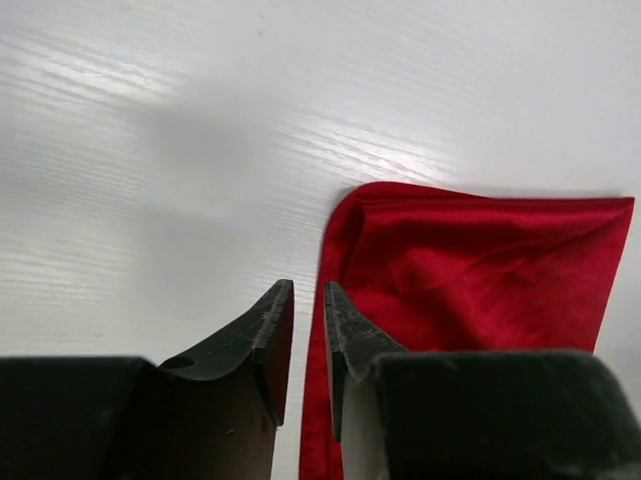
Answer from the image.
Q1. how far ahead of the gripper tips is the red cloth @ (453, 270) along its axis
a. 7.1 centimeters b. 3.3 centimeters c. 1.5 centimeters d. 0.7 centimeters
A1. a

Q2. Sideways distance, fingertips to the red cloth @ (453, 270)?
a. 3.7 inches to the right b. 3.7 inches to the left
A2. a

